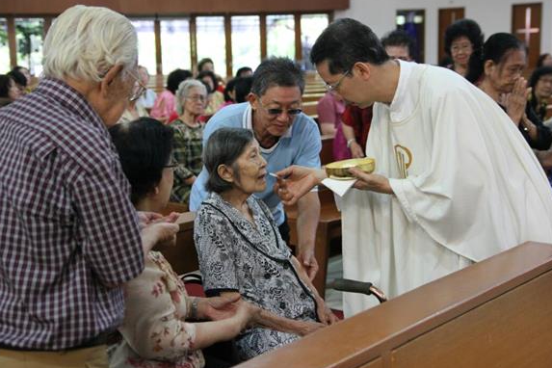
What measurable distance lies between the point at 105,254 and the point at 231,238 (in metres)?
1.03

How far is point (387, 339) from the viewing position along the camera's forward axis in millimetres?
1465

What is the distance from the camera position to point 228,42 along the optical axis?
16.3 metres

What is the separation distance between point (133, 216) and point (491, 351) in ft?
3.15

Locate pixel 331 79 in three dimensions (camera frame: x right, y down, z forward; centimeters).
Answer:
(18, -33, 230)

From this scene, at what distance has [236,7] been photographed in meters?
15.8

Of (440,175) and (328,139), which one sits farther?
(328,139)

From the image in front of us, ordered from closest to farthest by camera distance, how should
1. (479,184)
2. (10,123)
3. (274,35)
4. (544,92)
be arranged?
(10,123) < (479,184) < (544,92) < (274,35)

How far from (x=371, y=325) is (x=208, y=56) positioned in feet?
49.5

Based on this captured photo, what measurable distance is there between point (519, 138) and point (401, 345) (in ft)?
3.65

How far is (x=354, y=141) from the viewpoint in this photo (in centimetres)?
437

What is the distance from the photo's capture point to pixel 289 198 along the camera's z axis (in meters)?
2.56

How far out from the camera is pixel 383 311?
1.62m

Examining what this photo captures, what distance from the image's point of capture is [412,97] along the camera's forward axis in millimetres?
2369

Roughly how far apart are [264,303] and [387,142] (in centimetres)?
70

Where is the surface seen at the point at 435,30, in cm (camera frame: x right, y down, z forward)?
(367, -353, 1682)

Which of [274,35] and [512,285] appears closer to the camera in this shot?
[512,285]

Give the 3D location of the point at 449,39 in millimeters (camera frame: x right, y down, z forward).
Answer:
(1126, -942, 4756)

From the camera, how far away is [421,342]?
1.57 m

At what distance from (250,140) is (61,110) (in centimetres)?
118

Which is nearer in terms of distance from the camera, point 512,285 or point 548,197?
point 512,285

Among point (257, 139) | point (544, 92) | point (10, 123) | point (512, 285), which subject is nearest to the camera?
point (10, 123)

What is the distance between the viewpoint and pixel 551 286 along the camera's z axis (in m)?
2.02
